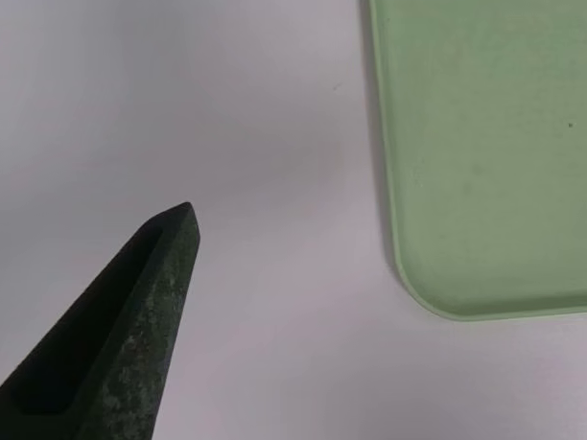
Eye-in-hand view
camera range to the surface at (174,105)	32.8 cm.
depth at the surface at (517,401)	28.9 cm.
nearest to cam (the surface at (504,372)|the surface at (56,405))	The surface at (56,405).
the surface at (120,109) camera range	33.5 cm.
